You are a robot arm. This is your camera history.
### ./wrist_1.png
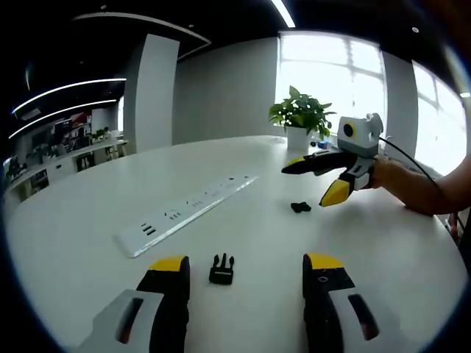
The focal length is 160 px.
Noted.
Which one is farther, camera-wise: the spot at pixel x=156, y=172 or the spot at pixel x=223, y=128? the spot at pixel x=223, y=128
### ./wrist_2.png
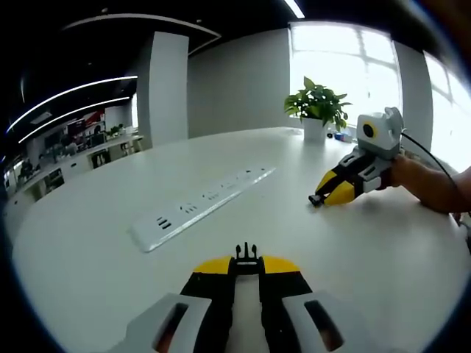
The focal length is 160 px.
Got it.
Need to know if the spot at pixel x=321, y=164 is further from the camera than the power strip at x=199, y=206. yes
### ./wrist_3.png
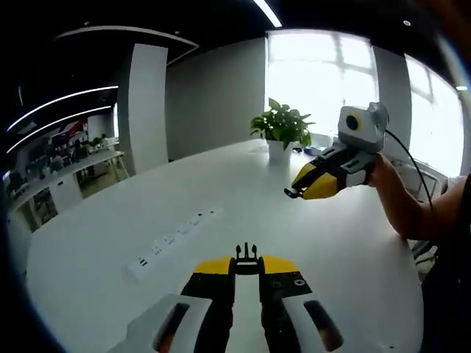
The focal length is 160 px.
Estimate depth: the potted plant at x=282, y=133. ~743 millimeters
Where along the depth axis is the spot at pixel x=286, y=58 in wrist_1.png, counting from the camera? ~1798 millimeters
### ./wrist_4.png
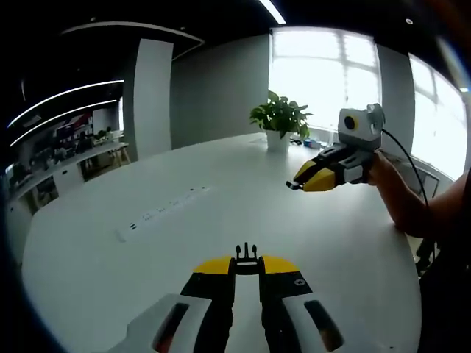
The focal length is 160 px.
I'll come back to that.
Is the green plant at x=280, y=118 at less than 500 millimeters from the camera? no
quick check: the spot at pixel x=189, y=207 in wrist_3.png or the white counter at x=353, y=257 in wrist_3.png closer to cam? the white counter at x=353, y=257 in wrist_3.png
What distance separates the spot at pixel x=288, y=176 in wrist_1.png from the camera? ~367 millimeters
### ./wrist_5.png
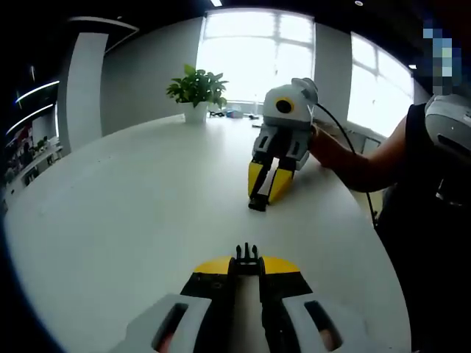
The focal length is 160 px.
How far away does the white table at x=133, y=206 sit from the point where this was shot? ~178 millimeters
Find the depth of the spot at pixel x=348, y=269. ~113 millimeters
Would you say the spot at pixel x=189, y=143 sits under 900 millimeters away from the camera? yes
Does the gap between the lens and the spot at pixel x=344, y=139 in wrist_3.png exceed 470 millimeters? no
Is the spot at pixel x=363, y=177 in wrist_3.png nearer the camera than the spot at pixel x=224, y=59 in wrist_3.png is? yes
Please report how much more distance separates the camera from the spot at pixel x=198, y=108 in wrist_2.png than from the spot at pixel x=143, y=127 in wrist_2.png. ~1057 millimeters
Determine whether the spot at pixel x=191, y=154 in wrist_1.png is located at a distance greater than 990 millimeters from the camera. no
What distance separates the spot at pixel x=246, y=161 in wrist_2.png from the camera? ~388 millimeters
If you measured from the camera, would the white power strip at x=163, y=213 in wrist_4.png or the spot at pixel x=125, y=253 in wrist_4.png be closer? the spot at pixel x=125, y=253 in wrist_4.png
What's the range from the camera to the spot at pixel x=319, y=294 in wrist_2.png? ~51 millimeters
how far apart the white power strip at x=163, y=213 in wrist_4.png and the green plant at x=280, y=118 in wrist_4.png ~719 millimeters
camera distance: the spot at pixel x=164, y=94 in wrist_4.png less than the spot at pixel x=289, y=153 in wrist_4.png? no
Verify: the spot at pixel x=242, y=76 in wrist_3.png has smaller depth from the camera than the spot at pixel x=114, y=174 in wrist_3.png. yes
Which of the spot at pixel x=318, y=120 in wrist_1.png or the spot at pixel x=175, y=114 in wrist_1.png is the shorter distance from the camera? the spot at pixel x=318, y=120 in wrist_1.png
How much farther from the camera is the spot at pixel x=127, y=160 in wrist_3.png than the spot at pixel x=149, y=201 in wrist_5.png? 1859 millimeters
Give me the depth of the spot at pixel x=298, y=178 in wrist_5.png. ~281 millimeters
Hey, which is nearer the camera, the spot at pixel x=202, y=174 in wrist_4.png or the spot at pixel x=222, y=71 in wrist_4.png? the spot at pixel x=202, y=174 in wrist_4.png
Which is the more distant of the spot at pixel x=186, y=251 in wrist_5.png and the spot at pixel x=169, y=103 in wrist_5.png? the spot at pixel x=169, y=103 in wrist_5.png
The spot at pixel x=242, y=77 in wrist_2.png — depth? ~2240 millimeters
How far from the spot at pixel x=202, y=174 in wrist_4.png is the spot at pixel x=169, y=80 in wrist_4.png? ~2566 millimeters
